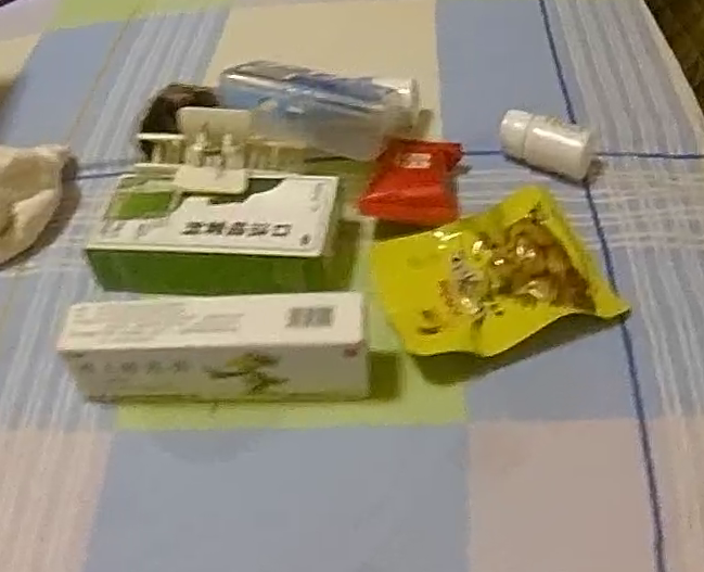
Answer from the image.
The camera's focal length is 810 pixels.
Input: camera-to-spot at <111, 79> minus camera-to-table seen at <265, 507>? Report lengths in inches.
Output: 8
Input: camera-to-red packet seen at <411, 180> minus camera-to-white box seen at <217, 351>? Report lengths in inches.
Output: 3
Input: How far is the green box seen at <212, 237> from where the picture was taken? Report lengths in inches.
Output: 15
Input: Identify whichever of the small white bottle seen at <546, 139> and the spot at <278, 499> lies farther from the camera.
Output: small white bottle seen at <546, 139>
Input: Taking depth into account, what's the distance between the small white bottle seen at <546, 139> and the small white plastic rack seen at <217, 142>? Report lengths in inches.
Output: 7
Input: Work out how far the spot at <554, 369> is from the camera's viewpoint. Report lengths in inches.
Output: 13
